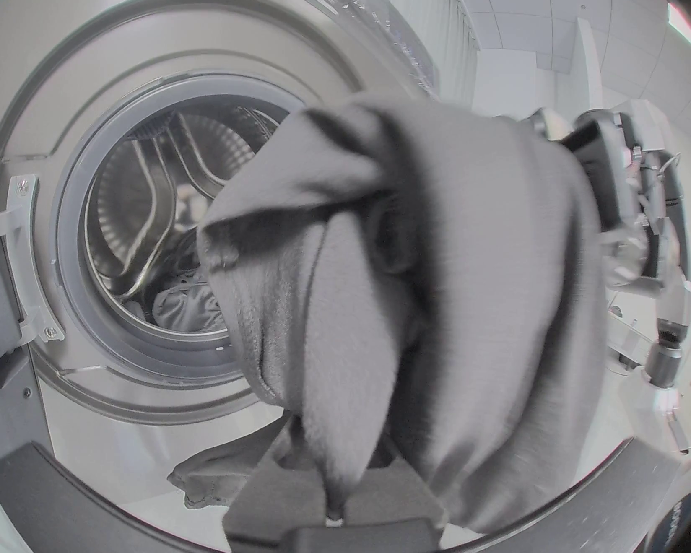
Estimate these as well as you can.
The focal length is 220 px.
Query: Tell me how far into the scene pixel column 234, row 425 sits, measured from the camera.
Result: 27.3 centimeters
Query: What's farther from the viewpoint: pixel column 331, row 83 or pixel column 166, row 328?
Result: pixel column 166, row 328
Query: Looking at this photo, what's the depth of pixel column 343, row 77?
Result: 18.1 centimeters
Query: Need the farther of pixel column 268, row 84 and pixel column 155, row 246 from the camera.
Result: pixel column 155, row 246
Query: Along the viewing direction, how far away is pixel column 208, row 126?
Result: 32.3 centimeters
